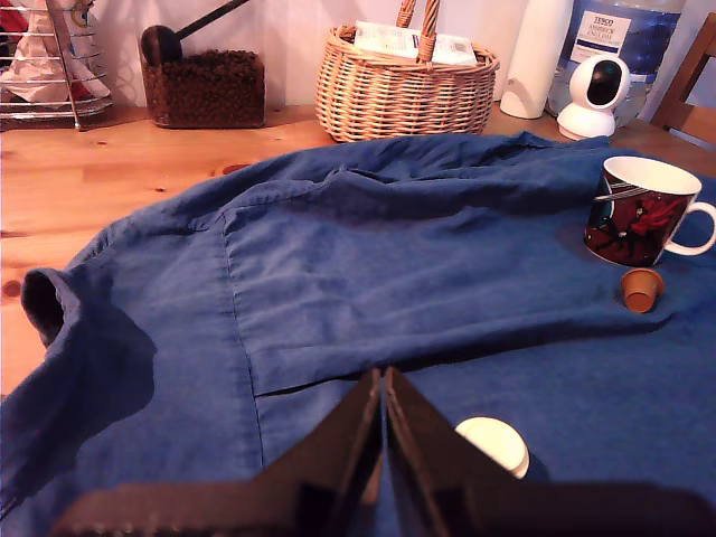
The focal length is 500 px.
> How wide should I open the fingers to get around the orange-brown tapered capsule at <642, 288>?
Approximately 30 millimeters.
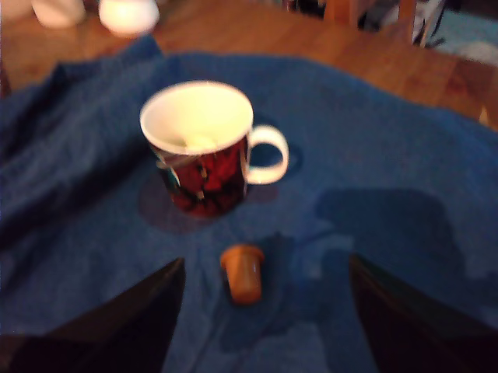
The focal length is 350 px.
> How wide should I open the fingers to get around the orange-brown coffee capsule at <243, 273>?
Approximately 26 millimeters.
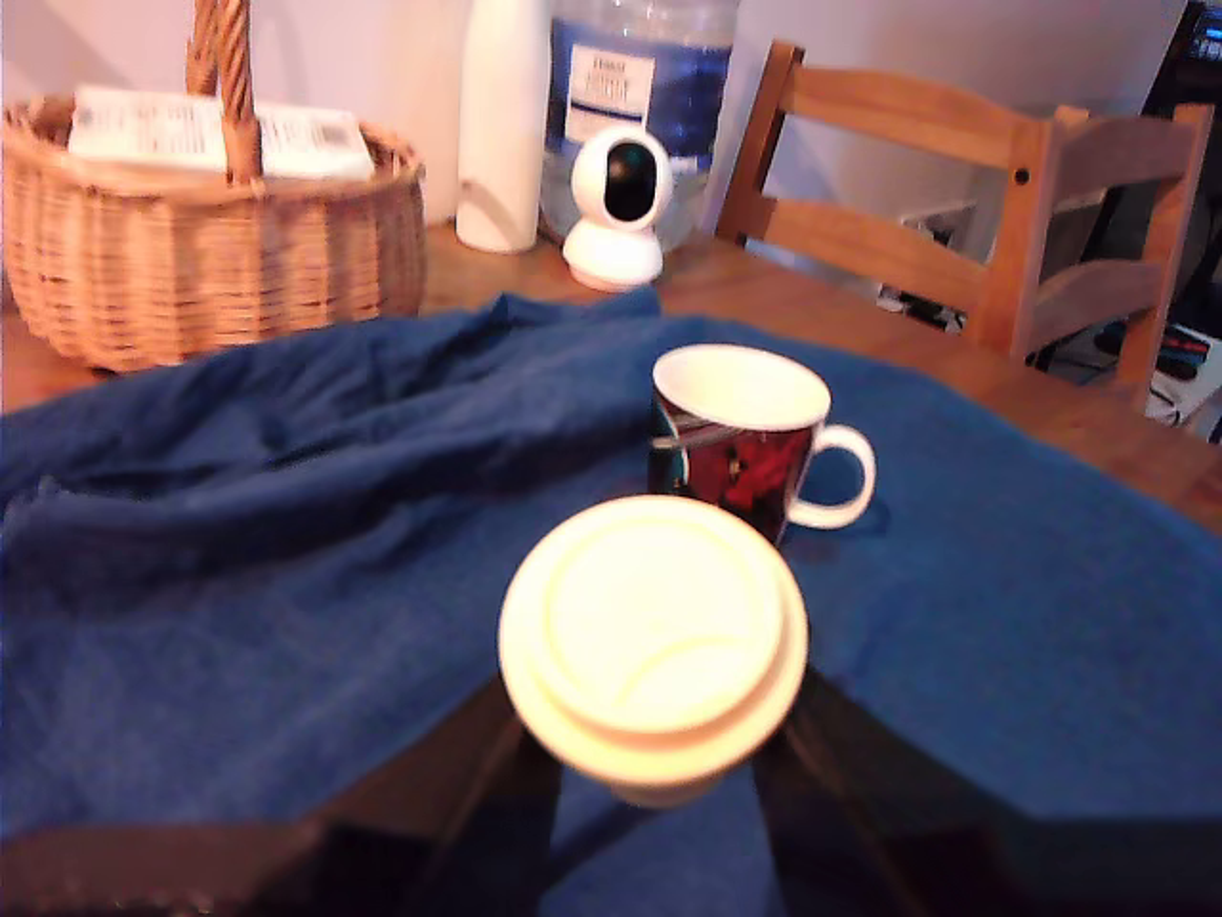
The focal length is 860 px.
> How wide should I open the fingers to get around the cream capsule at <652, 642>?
Approximately 34 millimeters.
